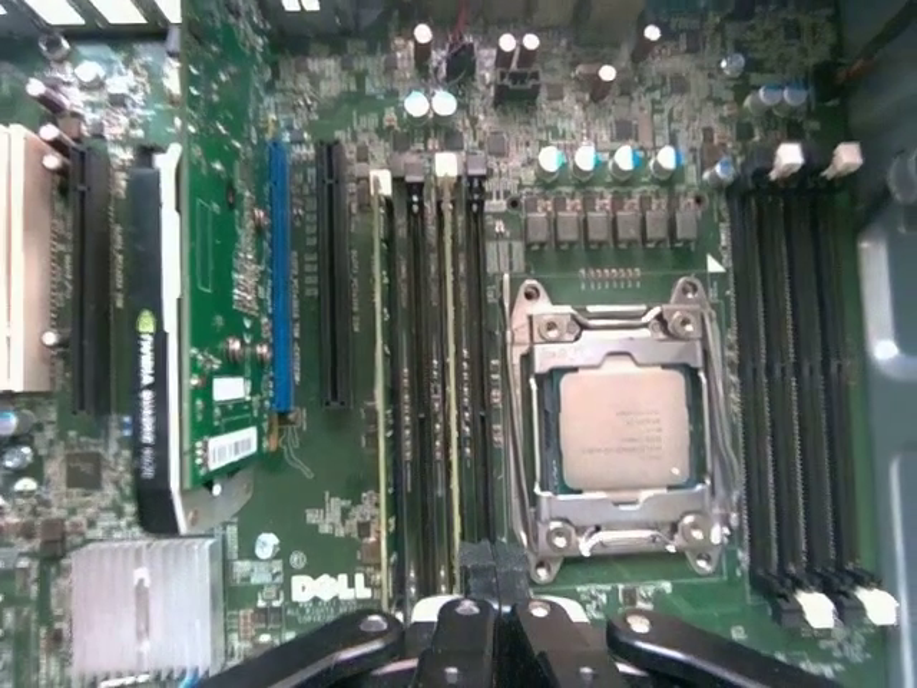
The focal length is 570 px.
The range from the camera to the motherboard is 19.5 cm.
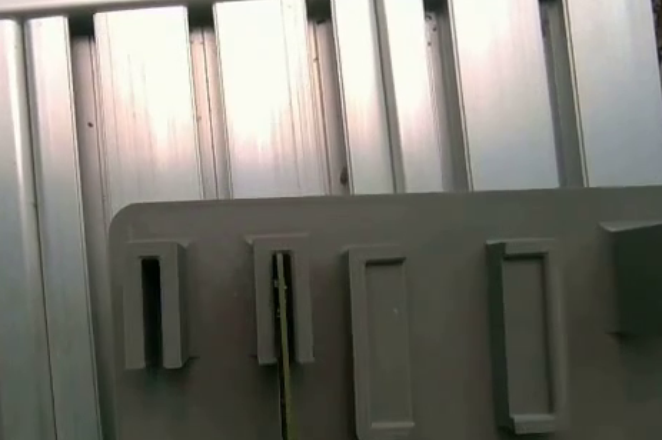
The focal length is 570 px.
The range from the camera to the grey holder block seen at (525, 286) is 17.2 cm.
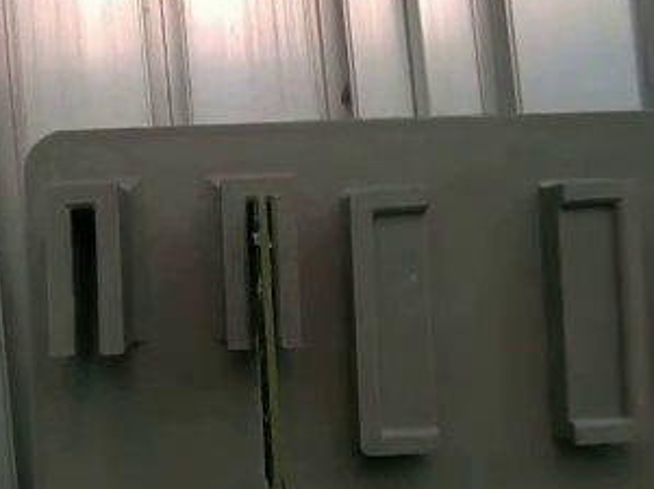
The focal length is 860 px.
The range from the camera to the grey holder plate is 19.2 cm.
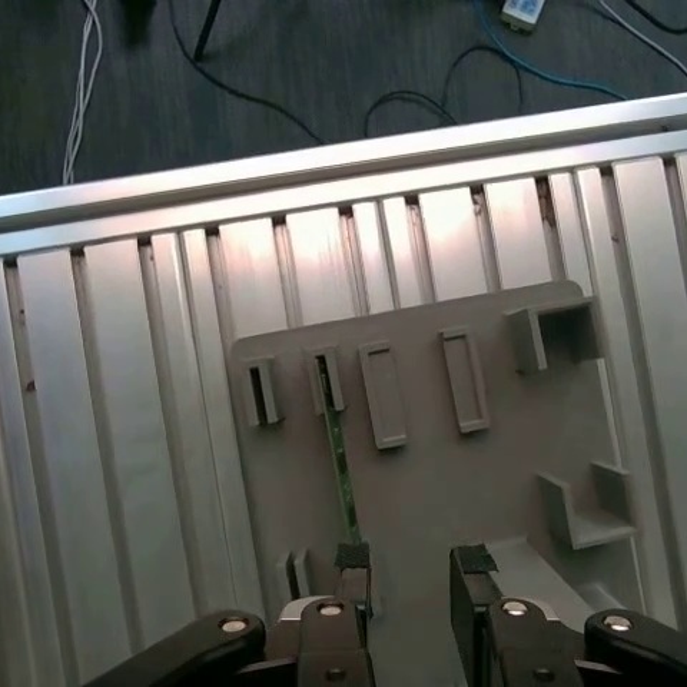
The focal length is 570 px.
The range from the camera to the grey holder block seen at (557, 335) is 32.7 cm.
